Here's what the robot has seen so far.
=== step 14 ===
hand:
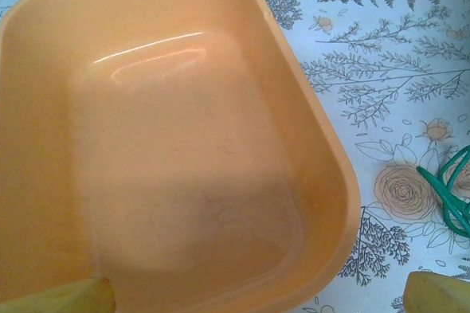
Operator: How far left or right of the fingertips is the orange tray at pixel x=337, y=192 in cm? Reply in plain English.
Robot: To line the gripper up with the orange tray at pixel x=337, y=192, it needs to move 3.7 cm to the right.
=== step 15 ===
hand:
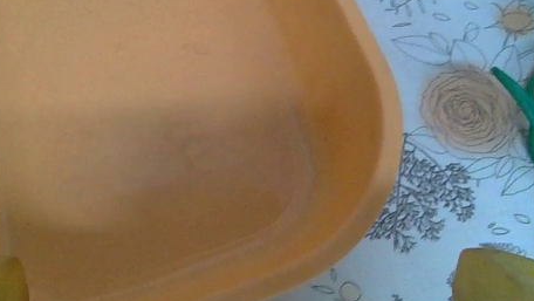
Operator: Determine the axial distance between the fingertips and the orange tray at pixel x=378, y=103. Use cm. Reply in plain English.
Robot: Counting only the direction the gripper points, the orange tray at pixel x=378, y=103 is ahead of the jaw tips by 4.4 cm.
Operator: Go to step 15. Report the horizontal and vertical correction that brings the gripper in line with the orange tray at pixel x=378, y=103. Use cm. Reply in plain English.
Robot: Pointing the fingers straight at the orange tray at pixel x=378, y=103 calls for a shift of 3.9 cm to the right and 1.9 cm up.
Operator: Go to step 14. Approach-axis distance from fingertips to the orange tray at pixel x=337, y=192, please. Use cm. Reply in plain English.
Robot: Ignoring sideways offset, the orange tray at pixel x=337, y=192 is ahead of the fingertips along the approach axis by 5.5 cm.
